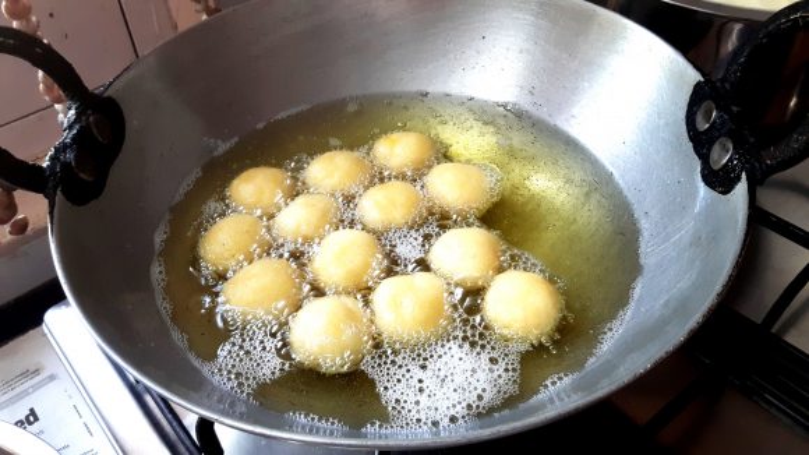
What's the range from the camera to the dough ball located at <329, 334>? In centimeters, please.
45.5 centimetres.
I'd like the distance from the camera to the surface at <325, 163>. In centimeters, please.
53.1 centimetres.
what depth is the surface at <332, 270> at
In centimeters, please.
48.5 centimetres.
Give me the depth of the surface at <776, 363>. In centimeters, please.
50.6 centimetres.
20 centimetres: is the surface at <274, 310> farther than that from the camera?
Yes.
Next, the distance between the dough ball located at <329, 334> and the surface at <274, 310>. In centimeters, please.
3.5 centimetres.
